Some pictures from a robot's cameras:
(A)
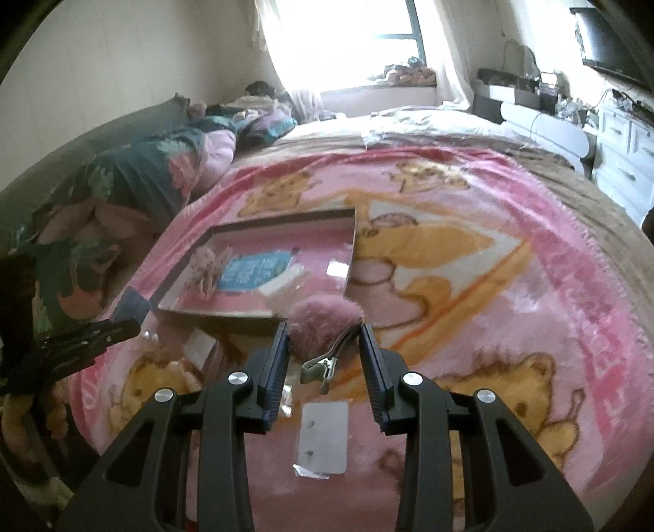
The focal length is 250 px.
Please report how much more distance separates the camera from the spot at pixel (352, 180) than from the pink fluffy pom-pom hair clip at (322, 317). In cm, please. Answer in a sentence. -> From the camera, the spot at pixel (352, 180) is more distant than the pink fluffy pom-pom hair clip at (322, 317) by 47.0 cm.
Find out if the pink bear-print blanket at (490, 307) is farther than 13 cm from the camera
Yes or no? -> yes
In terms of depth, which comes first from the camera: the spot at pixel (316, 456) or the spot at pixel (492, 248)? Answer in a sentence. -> Between the spot at pixel (316, 456) and the spot at pixel (492, 248), the lens is nearest to the spot at pixel (316, 456).
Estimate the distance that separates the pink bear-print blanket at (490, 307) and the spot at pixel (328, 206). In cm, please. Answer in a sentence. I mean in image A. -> The 3D distance between the pink bear-print blanket at (490, 307) and the spot at pixel (328, 206) comes to 36.2 cm.
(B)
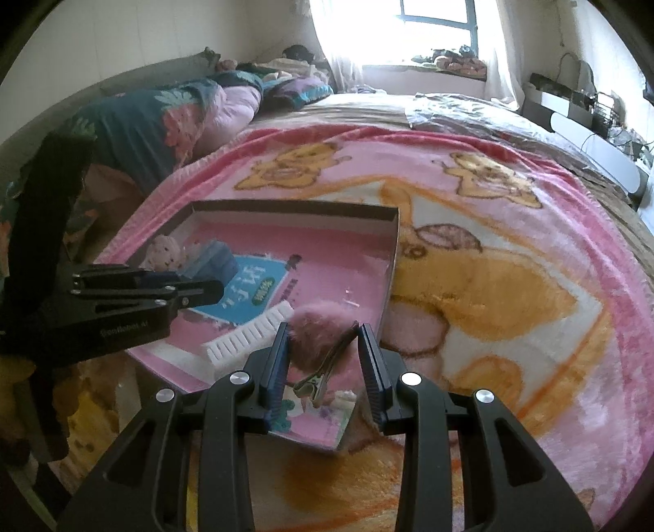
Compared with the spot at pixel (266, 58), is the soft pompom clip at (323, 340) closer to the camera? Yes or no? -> yes
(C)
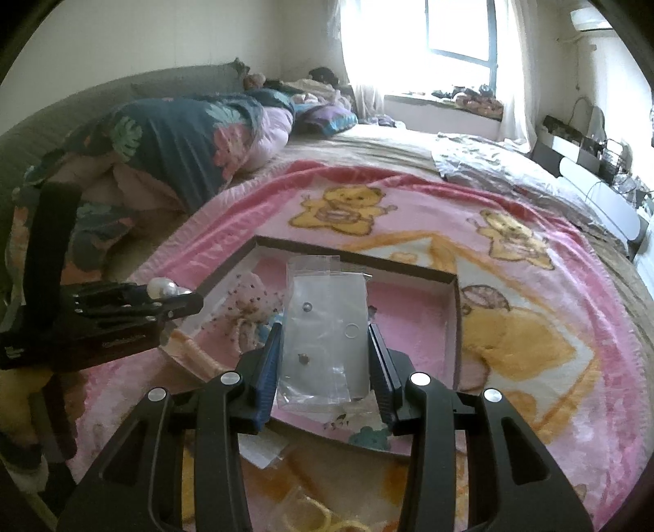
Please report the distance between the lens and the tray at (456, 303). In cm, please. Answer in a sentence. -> The tray at (456, 303) has a depth from the camera of 26.4 cm.
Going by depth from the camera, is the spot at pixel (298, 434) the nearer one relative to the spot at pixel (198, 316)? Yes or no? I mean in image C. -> yes
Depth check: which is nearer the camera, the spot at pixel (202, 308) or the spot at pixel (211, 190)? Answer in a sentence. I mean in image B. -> Weighing the spot at pixel (202, 308) against the spot at pixel (211, 190) for camera distance, the nearer is the spot at pixel (202, 308).
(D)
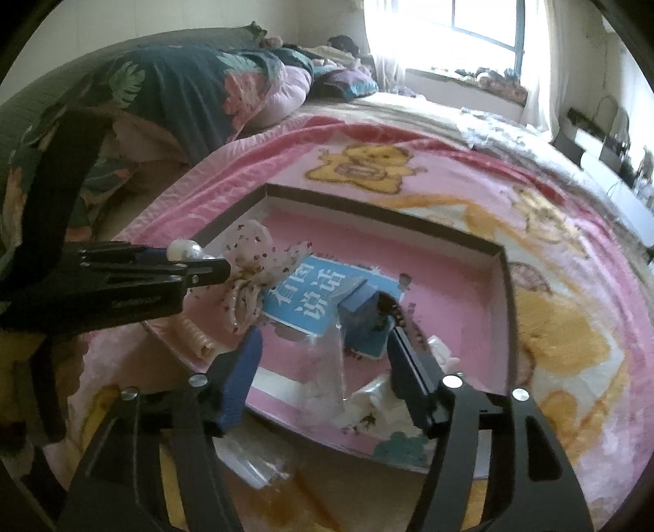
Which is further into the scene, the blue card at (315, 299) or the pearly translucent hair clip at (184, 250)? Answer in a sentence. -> Of the blue card at (315, 299) and the pearly translucent hair clip at (184, 250), the one farther from the camera is the blue card.
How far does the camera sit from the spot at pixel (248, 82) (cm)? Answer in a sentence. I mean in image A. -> Looking through the camera, the spot at pixel (248, 82) is about 217.1 cm away.
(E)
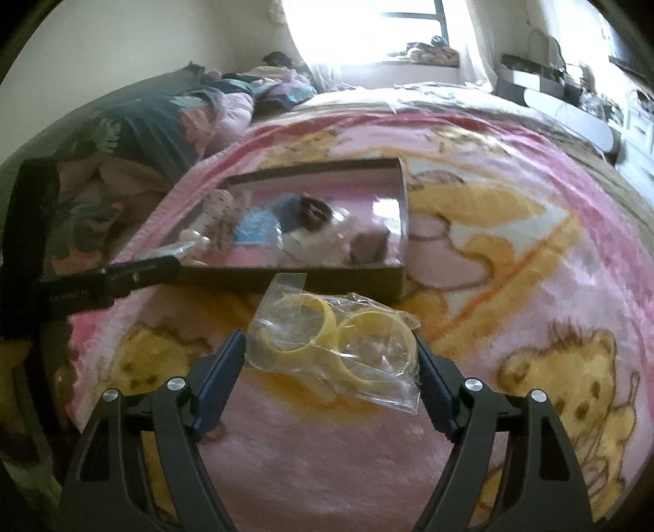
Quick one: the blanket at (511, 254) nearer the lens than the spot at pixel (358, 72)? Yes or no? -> yes
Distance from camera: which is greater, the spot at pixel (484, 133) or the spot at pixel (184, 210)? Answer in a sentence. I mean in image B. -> In terms of distance to the camera, between the spot at pixel (484, 133) and the spot at pixel (184, 210) the larger belongs to the spot at pixel (484, 133).
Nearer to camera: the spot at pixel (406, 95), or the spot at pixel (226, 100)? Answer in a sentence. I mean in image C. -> Between the spot at pixel (406, 95) and the spot at pixel (226, 100), the one that comes first in depth is the spot at pixel (226, 100).
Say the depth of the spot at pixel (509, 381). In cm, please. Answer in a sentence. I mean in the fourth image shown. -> Measured from the camera, the spot at pixel (509, 381) is 12.8 cm away.
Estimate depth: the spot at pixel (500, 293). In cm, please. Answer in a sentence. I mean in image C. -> The camera sees the spot at pixel (500, 293) at a depth of 30.8 cm.
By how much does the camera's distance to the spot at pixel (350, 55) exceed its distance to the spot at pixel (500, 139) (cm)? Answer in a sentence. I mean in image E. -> How much farther the spot at pixel (350, 55) is than the spot at pixel (500, 139) from the camera: 160.5 cm.
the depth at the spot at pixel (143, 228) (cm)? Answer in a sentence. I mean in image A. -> The camera sees the spot at pixel (143, 228) at a depth of 59.5 cm.
